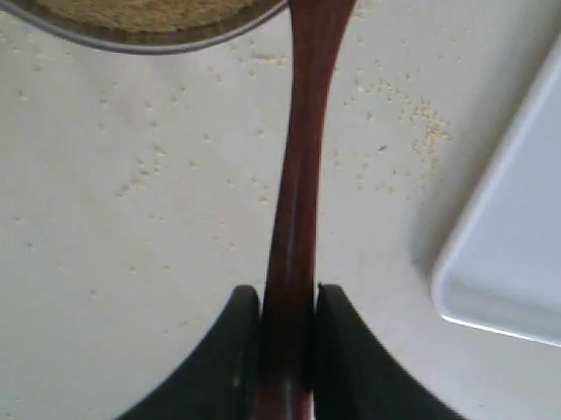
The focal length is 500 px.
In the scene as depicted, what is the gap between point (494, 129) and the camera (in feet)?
0.877

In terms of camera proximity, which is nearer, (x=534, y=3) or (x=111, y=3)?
(x=111, y=3)

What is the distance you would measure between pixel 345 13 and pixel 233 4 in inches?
2.68

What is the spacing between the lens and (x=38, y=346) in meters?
0.252

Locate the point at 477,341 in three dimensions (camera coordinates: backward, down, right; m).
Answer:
(-0.330, 0.086, 0.128)

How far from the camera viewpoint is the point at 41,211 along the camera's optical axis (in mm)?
227

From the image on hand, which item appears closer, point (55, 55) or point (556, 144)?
point (55, 55)

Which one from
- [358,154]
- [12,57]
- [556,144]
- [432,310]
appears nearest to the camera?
[12,57]

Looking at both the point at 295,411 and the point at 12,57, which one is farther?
the point at 12,57

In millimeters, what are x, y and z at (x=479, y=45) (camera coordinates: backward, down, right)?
(-246, -82, 99)

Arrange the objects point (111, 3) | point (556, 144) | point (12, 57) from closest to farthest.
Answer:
1. point (111, 3)
2. point (12, 57)
3. point (556, 144)

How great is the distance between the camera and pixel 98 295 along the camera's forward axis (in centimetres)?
25.0

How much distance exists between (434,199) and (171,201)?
0.466 feet

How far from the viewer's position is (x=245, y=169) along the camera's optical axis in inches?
9.54

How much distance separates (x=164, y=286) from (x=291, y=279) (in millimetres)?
166

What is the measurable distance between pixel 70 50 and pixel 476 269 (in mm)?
247

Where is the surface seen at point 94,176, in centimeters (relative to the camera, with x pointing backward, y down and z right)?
(-22.6, -1.5, -8.3)

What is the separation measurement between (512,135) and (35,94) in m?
0.232

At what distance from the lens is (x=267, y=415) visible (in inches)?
4.06

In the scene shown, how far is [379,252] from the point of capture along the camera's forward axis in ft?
0.925

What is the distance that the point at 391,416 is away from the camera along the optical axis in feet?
0.226

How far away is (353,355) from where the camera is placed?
86mm

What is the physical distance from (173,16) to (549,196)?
0.239m
